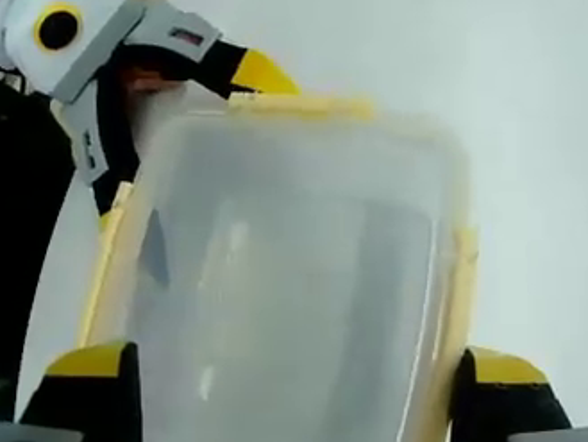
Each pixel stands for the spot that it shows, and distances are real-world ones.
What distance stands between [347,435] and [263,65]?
0.639ft

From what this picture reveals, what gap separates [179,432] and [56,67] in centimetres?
22.2

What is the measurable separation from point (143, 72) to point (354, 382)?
231 mm

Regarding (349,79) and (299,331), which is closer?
(299,331)

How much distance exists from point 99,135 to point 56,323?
0.147 m

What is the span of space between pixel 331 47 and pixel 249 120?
135 millimetres

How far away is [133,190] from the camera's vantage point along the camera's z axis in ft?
0.537

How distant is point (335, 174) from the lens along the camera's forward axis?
22.2 cm

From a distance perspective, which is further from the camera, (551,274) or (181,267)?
(181,267)

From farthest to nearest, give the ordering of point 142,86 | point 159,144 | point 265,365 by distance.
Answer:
point 142,86
point 265,365
point 159,144

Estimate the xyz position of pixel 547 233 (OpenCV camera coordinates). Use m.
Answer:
(0.145, 0.010, 0.182)

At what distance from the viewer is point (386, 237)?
0.671 ft

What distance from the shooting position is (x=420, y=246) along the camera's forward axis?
0.198m

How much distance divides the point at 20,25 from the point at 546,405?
26.8 cm

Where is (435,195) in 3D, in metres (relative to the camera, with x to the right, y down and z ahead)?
(0.081, -0.013, 0.205)

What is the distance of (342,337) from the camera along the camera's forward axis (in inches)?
7.57

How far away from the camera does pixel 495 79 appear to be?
221mm

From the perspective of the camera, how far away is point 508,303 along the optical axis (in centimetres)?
17.6

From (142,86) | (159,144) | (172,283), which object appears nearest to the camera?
(159,144)

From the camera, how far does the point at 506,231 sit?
18.9cm

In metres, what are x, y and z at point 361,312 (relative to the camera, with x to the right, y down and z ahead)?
(0.036, 0.049, 0.194)

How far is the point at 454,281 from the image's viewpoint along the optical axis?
0.382 feet

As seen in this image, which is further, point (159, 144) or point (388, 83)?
point (388, 83)
